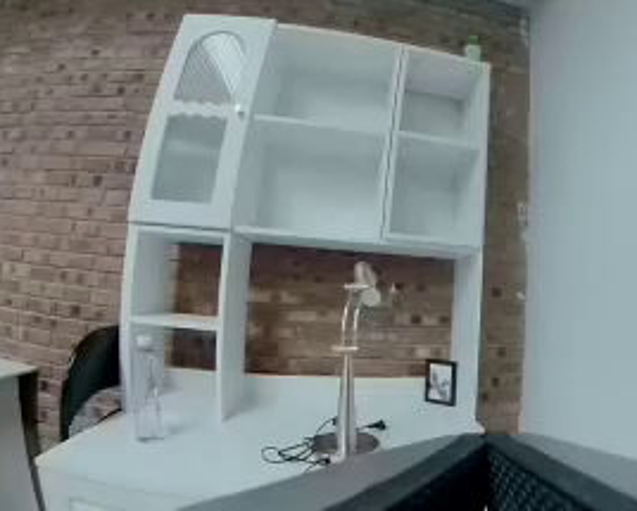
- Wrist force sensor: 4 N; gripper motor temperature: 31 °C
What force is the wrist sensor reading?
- The wrist force sensor reads 4 N.
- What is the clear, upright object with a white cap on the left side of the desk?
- It is a clear plastic bottle.
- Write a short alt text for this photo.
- A white desk with an overhead shelf unit stands against a brick wall, holding a metal lamp, a bottle and a small framed picture.
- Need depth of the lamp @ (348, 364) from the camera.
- about 31.0 in
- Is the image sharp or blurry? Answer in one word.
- Blurry
